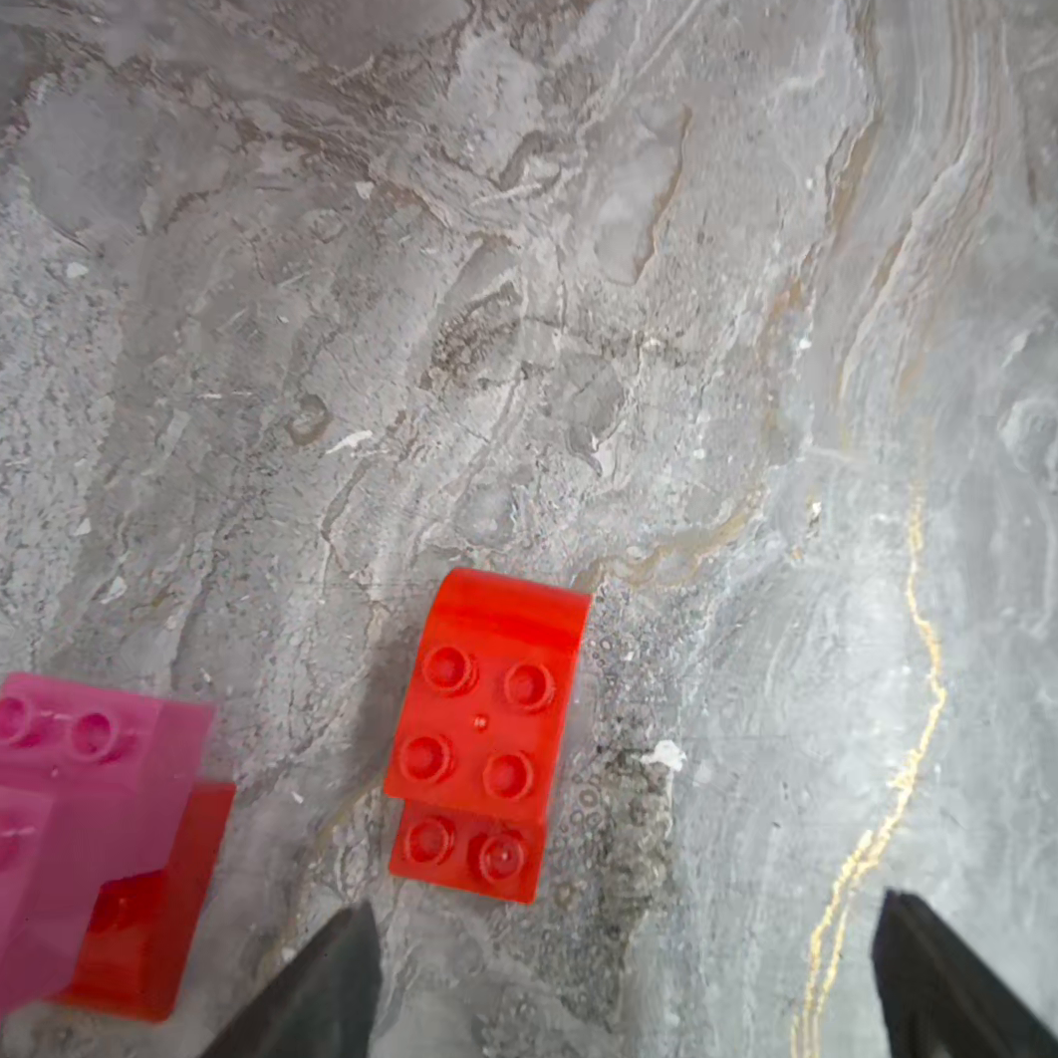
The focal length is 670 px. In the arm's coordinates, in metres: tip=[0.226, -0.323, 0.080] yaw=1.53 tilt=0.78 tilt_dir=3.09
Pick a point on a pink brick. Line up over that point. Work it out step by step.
Pink brick: pixel (99, 744)
Spot straight below the gripper: (625, 868)
Gap right in the picture ≈ -0.101 m
Gap up in the picture ≈ 0.025 m
Picture right, in the arm's axes = (cos(yaw), sin(yaw)) = (cos(1.53), sin(1.53)) = (0.041, 0.999)
Picture up, in the arm's axes = (-sin(yaw), cos(yaw)) = (-0.999, 0.041)
Move = gap right · picture right + gap up · picture up = -0.101 · (0.041, 0.999) + 0.025 · (-0.999, 0.041) = (-0.029, -0.100) m
Goal = tip + move = (0.226, -0.323) + (-0.029, -0.100) = (0.197, -0.423) m
Length of the move = √((-0.029)² + (-0.100)²) = 0.104 m
Lined up to begin with (within 0.02 m)? 0.104 ≥ 0.02, so no
